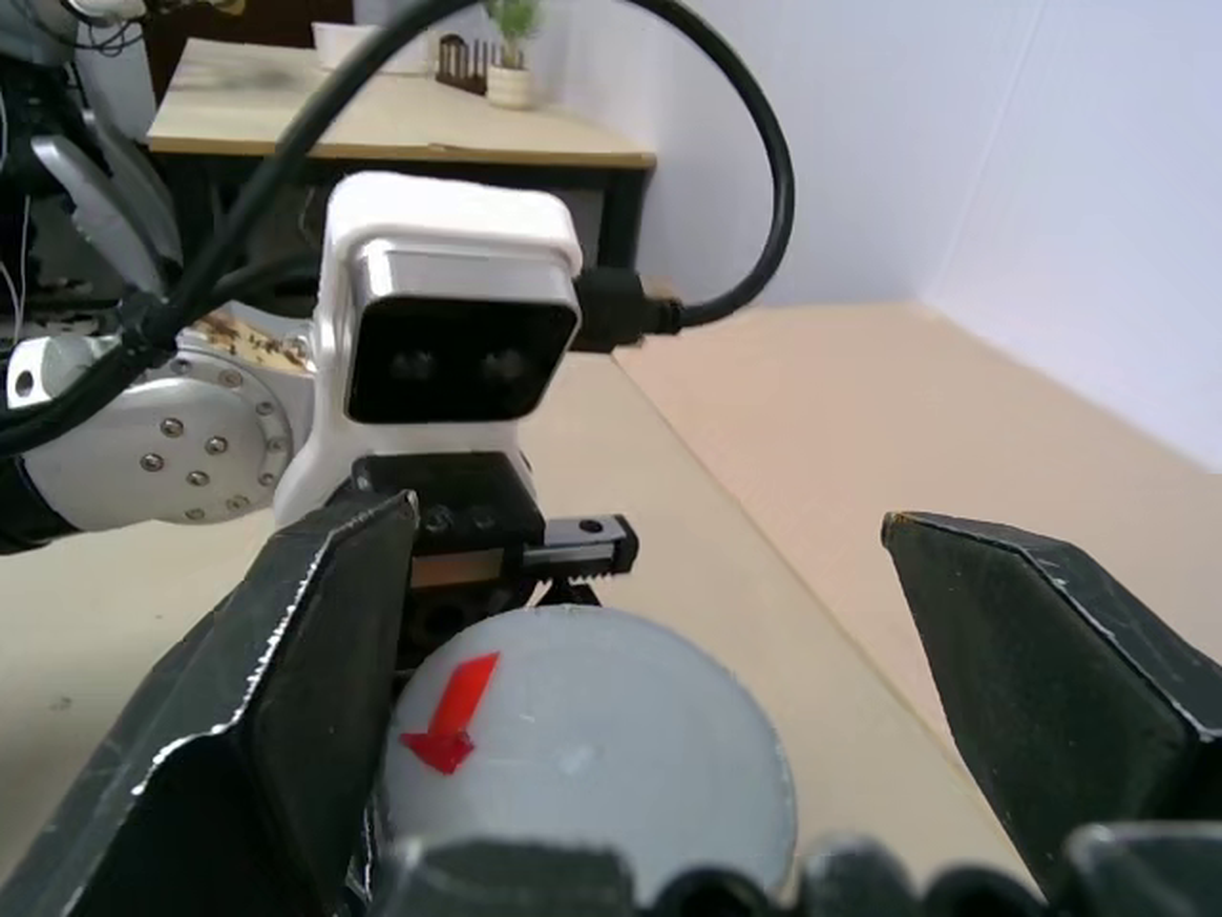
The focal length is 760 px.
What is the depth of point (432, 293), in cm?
12.8
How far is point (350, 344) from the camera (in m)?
0.135
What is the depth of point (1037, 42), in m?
0.675
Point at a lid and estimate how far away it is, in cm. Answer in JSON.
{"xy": [583, 755], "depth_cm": 8.7}
